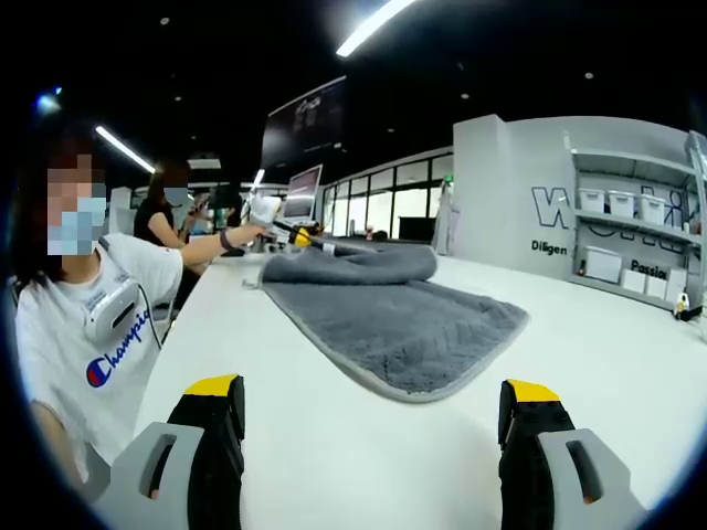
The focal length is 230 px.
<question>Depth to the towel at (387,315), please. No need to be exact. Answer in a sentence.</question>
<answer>From the viewpoint of this photo, the towel at (387,315) is 0.29 metres away.</answer>
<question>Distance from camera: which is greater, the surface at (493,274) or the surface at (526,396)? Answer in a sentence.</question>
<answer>Between the surface at (493,274) and the surface at (526,396), the one lying at greater depth is the surface at (493,274).</answer>
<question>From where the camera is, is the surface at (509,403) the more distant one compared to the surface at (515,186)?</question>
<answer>no</answer>
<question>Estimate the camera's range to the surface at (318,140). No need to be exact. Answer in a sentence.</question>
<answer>Seen from the camera, the surface at (318,140) lies at a depth of 0.82 metres.</answer>
